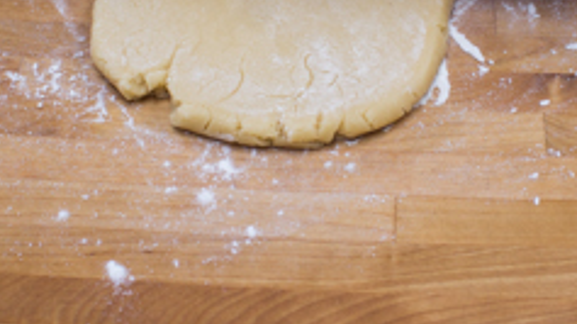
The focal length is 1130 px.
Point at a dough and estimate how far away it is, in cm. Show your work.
Location: (273, 30)
Edge pixels: (93, 20), (446, 40)
Apparent size = √((446 − 93)² + (40 − 20)²) = 354 px
True size ≈ 15.6 cm
Distance = focal length × true size / apparent size = 1130 × 15.6 / 354 = 49.8 cm
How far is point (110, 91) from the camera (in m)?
0.499
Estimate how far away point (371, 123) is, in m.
0.473
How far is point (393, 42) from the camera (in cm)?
49.3
